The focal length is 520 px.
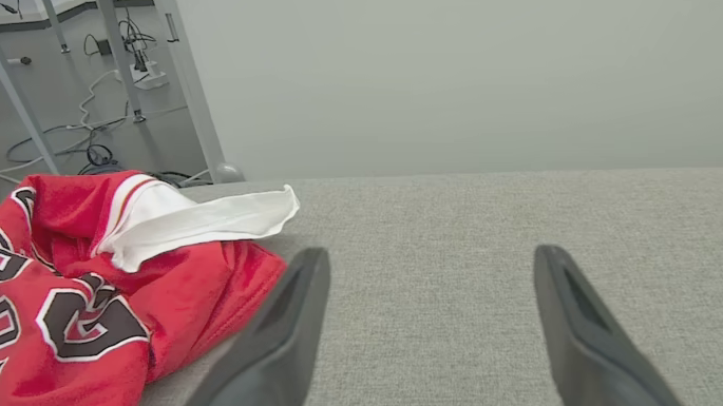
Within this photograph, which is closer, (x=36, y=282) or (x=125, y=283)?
(x=36, y=282)

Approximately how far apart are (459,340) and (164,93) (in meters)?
1.786

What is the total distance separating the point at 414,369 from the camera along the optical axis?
272 mm

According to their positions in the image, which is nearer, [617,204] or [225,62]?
[617,204]

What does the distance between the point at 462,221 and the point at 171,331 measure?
21.3cm

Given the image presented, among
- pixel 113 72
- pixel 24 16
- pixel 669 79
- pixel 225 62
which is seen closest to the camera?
pixel 669 79

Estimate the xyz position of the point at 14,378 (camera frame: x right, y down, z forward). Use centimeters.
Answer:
(-14.9, 7.6, 22.8)

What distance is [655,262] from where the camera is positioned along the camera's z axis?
0.315m

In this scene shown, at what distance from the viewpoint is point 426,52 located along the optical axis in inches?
24.76

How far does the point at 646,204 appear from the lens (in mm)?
378

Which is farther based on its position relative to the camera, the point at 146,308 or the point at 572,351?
the point at 146,308

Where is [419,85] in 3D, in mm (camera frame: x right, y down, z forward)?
(74, -148, 654)

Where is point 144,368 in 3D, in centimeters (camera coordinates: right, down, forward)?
(-10.8, 8.3, 26.2)

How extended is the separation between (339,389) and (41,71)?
7.973 ft

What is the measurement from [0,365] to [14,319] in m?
0.024

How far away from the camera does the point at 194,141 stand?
148.1 cm

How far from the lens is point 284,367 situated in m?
0.078

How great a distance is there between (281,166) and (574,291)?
696 mm

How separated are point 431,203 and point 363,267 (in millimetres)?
95

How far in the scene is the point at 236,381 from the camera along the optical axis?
7.3 cm

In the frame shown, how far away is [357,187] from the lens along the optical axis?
46.2cm

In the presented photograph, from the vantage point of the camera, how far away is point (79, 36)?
2.624m

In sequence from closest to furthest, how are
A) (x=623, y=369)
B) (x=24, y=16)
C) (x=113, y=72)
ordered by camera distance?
(x=623, y=369) → (x=113, y=72) → (x=24, y=16)
